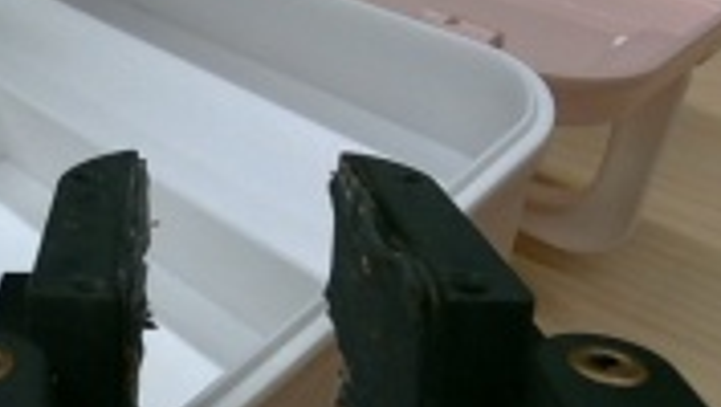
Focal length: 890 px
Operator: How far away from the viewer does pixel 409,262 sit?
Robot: 82 mm.
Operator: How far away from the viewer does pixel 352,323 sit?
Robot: 95 mm.
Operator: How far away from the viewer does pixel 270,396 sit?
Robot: 136 mm.
